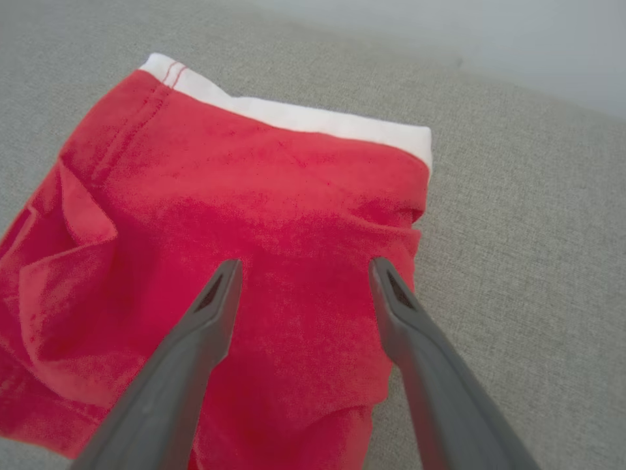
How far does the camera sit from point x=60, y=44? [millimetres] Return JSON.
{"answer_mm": 266}

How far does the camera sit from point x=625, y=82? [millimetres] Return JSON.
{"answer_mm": 307}

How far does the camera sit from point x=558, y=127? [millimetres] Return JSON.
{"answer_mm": 201}

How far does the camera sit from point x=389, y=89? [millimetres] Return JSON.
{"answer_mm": 221}

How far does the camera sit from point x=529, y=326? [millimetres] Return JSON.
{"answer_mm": 146}

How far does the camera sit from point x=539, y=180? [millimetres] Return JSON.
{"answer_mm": 182}

